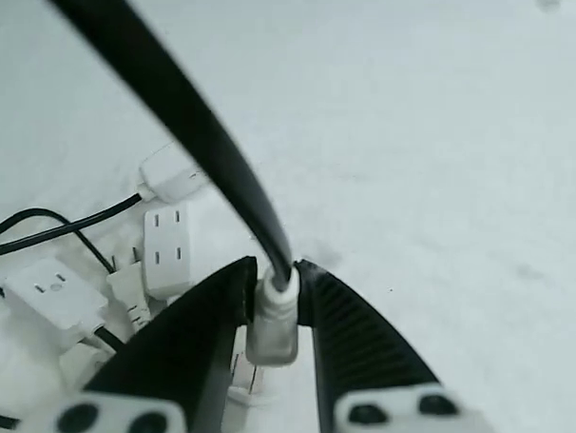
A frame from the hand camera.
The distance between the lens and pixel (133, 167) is 29 centimeters.
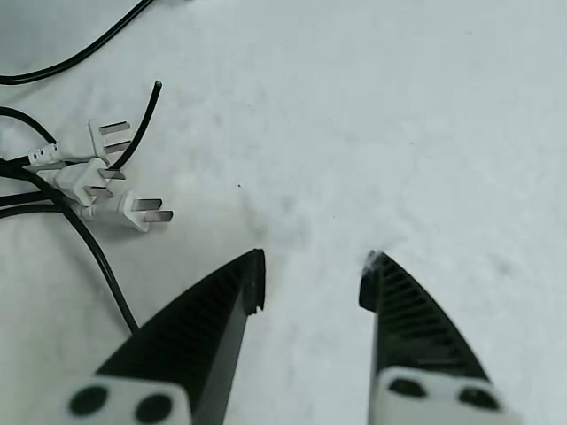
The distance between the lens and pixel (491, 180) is 21 centimeters.
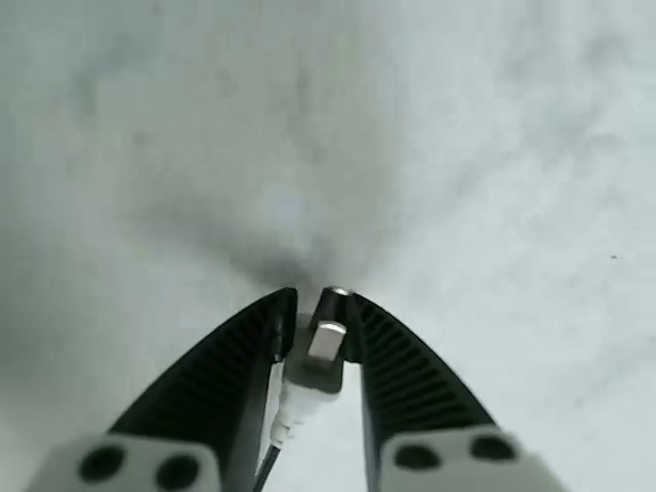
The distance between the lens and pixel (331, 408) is 14 centimeters.
